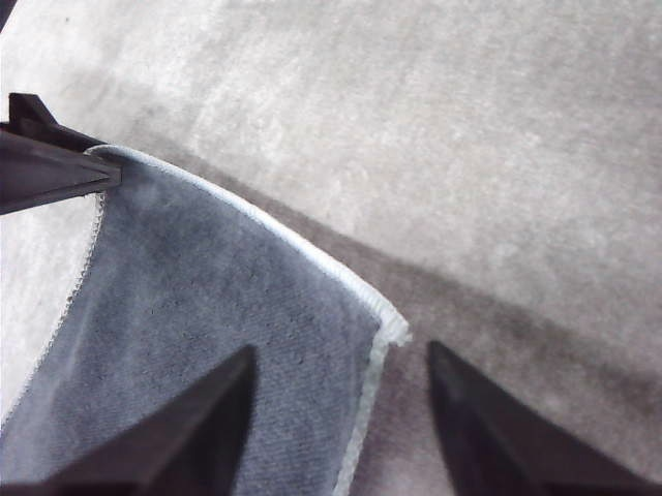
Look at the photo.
<question>How far is the point at [560, 154] from me, looking through this camera? (Unit: inches) Number only.</question>
<answer>5.5</answer>
<question>If I'm looking through this camera, how far away is the point at [150, 212]? (Unit: inches) Number only.</question>
<answer>9.8</answer>
<question>From where this photo was taken, how far away is the point at [372, 352]? (Unit: inches) Number only.</question>
<answer>5.6</answer>
<question>Give me the range from the camera to the point at [308, 212]. (Unit: inches) Number only.</question>
<answer>7.5</answer>
<question>Which is at a greater distance from the camera, the point at [262, 66] or the point at [591, 320]?</question>
<answer>point at [262, 66]</answer>
